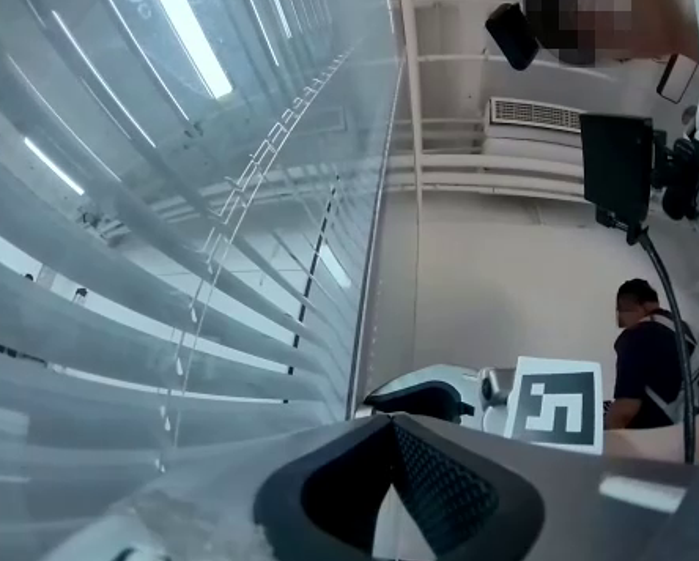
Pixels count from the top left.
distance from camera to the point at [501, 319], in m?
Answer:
1.170 meters
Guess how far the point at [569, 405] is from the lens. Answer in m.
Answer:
0.096 meters
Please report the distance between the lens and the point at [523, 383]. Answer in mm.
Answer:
131 millimeters
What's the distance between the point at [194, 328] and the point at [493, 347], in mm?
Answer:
1366 millimeters
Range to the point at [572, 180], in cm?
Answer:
116.1 centimeters
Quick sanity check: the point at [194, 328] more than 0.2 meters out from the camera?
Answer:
no
